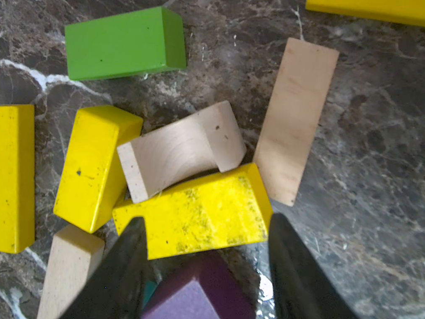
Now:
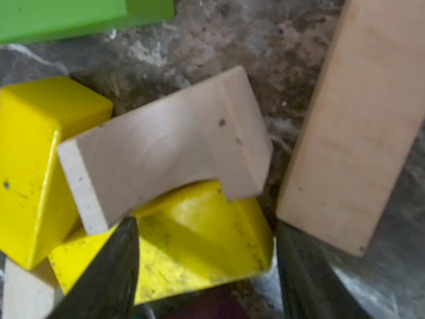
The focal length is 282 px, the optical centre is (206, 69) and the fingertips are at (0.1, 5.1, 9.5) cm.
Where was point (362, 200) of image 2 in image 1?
[291, 171]
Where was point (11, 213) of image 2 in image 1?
[81, 191]
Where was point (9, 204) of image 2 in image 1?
[80, 185]
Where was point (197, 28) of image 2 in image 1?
[199, 74]
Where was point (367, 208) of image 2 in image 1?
[294, 176]
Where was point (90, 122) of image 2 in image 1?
[132, 131]
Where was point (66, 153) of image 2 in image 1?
[124, 150]
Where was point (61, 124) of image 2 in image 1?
[118, 131]
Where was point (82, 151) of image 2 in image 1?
[134, 149]
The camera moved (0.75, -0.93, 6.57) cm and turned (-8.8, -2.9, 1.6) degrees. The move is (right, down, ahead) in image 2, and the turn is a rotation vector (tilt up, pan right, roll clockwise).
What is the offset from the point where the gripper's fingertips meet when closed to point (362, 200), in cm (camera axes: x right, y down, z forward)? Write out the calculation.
Same point in image 1: (291, 171)
Lens distortion: small
Without the rotation = (291, 171) rotated by (8.8, 2.9, -1.6) degrees = (305, 123)
Parallax in y = 123 - 200 = -77 px
Pixels from centre = 123 - 69 = 54 px
Depth = (focal length * move down - pixels from centre * move ahead) / parallax = (282 * (-0.93) - 54 * 6.57) / (-77) = (-262.26 - 354.78) / (-77) = -617.04 / (-77) = 8.0 cm
Right of the camera: about 4.4 cm
Down from the camera: about 3.5 cm
Offset = (right, down, depth) - fingertips = (4.4, 3.5, 8.0) - (0.1, 5.1, 9.5) = (4.3, -1.6, -1.5) cm
If I closed now, would that point be between the fingertips? no
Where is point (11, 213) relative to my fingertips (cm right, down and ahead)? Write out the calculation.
Same point in image 1: (81, 191)
Lens distortion: small
Without the rotation = (81, 191) rotated by (8.8, 2.9, -1.6) degrees = (106, 144)
Parallax in x = 106 - 11 = 95 px
Pixels from centre = 106 - 206 = -100 px
Depth = (focal length * move right - pixels from centre * move ahead) / parallax = (282 * 0.75 - (-100) * 6.57) / 95 = (211.5 - (-657)) / 95 = 868.5 / 95 = 9.1 cm
Right of the camera: about -6.3 cm
Down from the camera: about 4.4 cm
Offset = (right, down, depth) - fingertips = (-6.3, 4.4, 9.1) - (0.1, 5.1, 9.5) = (-6.4, -0.7, -0.4) cm
If I closed now, would that point be between the fingertips? no
